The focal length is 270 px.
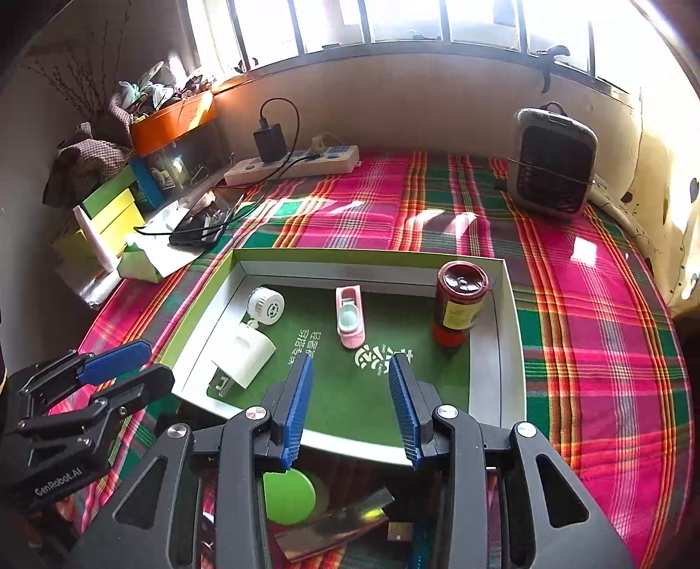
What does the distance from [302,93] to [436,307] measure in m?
0.514

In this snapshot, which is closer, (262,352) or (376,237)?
(262,352)

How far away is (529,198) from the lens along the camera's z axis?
0.266 metres

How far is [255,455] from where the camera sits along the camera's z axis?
0.065 meters

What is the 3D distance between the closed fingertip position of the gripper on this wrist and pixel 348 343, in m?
0.060

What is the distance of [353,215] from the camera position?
30.6 cm

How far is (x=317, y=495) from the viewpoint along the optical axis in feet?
0.410

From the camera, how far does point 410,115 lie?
40.7 centimetres

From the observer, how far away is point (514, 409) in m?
0.123

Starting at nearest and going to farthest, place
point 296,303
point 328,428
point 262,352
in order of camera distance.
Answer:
point 328,428 < point 262,352 < point 296,303

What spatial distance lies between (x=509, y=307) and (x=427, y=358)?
68 mm

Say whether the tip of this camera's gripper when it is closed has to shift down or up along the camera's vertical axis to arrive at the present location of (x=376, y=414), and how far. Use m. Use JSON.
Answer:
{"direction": "down", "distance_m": 0.040}

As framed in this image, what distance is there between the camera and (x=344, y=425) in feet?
0.509

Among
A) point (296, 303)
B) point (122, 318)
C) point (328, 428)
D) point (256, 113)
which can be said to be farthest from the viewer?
point (256, 113)

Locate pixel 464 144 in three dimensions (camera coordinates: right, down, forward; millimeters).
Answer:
(215, -275, 409)

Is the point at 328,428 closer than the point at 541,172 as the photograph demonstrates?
Yes

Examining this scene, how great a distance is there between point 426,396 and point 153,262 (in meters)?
0.317

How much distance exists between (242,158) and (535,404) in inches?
28.63

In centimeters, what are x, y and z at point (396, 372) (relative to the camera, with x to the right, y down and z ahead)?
(2.0, 3.2, 10.4)

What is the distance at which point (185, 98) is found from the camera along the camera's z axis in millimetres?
380

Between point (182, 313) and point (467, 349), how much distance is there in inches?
10.69

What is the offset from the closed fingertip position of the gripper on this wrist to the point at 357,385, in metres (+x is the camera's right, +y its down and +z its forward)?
(0.005, 0.025, 0.043)

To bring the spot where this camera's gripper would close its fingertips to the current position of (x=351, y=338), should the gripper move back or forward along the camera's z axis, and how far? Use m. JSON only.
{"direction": "forward", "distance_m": 0.057}

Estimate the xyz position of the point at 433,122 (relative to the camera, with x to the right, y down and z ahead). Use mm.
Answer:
(155, -310, 401)

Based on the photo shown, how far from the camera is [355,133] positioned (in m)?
0.467

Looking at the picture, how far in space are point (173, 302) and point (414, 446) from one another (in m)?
0.294

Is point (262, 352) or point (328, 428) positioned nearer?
point (328, 428)
